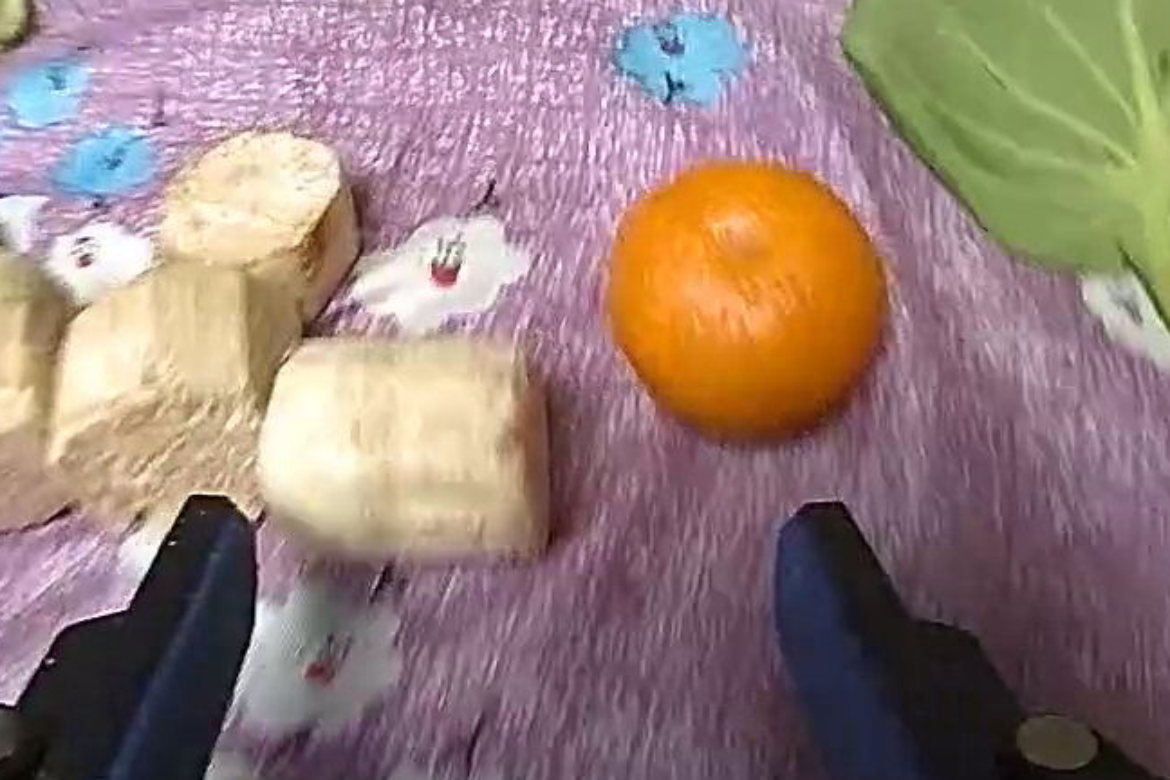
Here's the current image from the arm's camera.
Cutting the photo along a vertical line between the orange @ 741,277 and the pale chunk @ 168,358, which half, right or left, would the pale chunk @ 168,358 end up in? Return JSON.
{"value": "left"}
Is a rightward move in the image the correct choice for getting from the beige chunk @ 399,448 to the pale chunk @ 168,358? Return JSON.
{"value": "no"}
Viewing this image upside down (turned, not mirrored), which side of the beige chunk @ 399,448 is the orange @ 741,277 on, right or left? Return JSON.
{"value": "left"}
If a printer prints this photo starting from its bottom edge, which of the orange @ 741,277 or the beige chunk @ 399,448 gets printed first? Return JSON.
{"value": "the beige chunk"}
Working up from the photo's lower edge, would the orange @ 741,277 be met later than the beige chunk @ 399,448? Return JSON.
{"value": "yes"}
